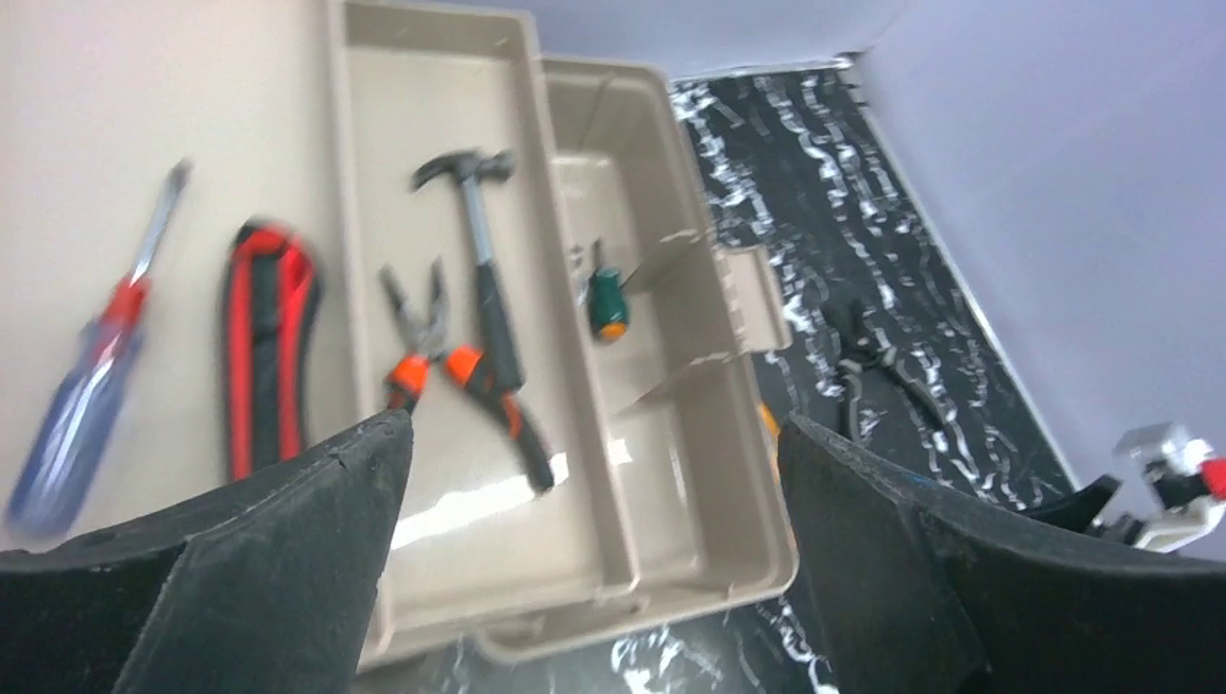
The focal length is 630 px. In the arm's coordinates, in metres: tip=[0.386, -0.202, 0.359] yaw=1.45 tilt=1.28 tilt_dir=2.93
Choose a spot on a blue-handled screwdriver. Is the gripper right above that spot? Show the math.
Blue-handled screwdriver: at (70, 444)
Spot straight below the gripper: (469, 529)
Error right in the picture ≈ -0.161 m
Error up in the picture ≈ 0.016 m
Picture right, in the arm's axes = (cos(yaw), sin(yaw)) = (cos(1.45), sin(1.45)) = (0.121, 0.993)
Picture up, in the arm's axes = (-sin(yaw), cos(yaw)) = (-0.993, 0.121)
Move = error right × picture right + error up × picture up = -0.161 × (0.121, 0.993) + 0.016 × (-0.993, 0.121) = (-0.035, -0.158) m
Goal = tip + move = (0.386, -0.202) + (-0.035, -0.158) = (0.351, -0.360) m
Distance to move = √((-0.035)² + (-0.158)²) = 0.162 m
Lined up (within 0.02 m)? 0.162 ≥ 0.02, so no
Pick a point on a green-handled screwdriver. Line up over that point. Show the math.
Green-handled screwdriver: at (606, 302)
Spot straight below the gripper: (469, 529)
Error right in the picture ≈ 0.109 m
Error up in the picture ≈ 0.202 m
Picture right, in the arm's axes = (cos(yaw), sin(yaw)) = (cos(1.45), sin(1.45)) = (0.121, 0.993)
Picture up, in the arm's axes = (-sin(yaw), cos(yaw)) = (-0.993, 0.121)
Move = error right × picture right + error up × picture up = 0.109 × (0.121, 0.993) + 0.202 × (-0.993, 0.121) = (-0.187, 0.133) m
Goal = tip + move = (0.386, -0.202) + (-0.187, 0.133) = (0.199, -0.069) m
Distance to move = √((-0.187)² + 0.133²) = 0.229 m
Lined up before moving (within 0.02 m)? 0.229 ≥ 0.02, so no
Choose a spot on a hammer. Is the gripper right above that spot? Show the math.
Hammer: at (470, 166)
Spot straight below the gripper: (469, 529)
Error right in the picture ≈ -0.021 m
Error up in the picture ≈ 0.223 m
Picture right, in the arm's axes = (cos(yaw), sin(yaw)) = (cos(1.45), sin(1.45)) = (0.121, 0.993)
Picture up, in the arm's axes = (-sin(yaw), cos(yaw)) = (-0.993, 0.121)
Move = error right × picture right + error up × picture up = -0.021 × (0.121, 0.993) + 0.223 × (-0.993, 0.121) = (-0.224, 0.006) m
Goal = tip + move = (0.386, -0.202) + (-0.224, 0.006) = (0.162, -0.196) m
Distance to move = √((-0.224)² + 0.006²) = 0.224 m
Lined up (within 0.02 m)? 0.224 ≥ 0.02, so no
